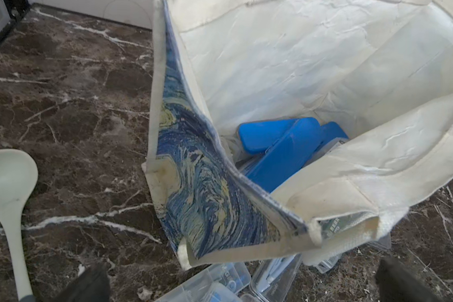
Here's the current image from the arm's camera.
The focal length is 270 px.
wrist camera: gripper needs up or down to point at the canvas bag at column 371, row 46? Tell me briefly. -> Up, as the camera sees it.
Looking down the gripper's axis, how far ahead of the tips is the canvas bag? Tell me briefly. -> 325 millimeters or so.
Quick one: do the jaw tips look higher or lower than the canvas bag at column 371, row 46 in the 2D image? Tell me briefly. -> In the 2D image, the jaw tips appear lower than the canvas bag at column 371, row 46.
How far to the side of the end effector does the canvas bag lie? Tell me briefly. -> Probably 184 millimeters to the right.
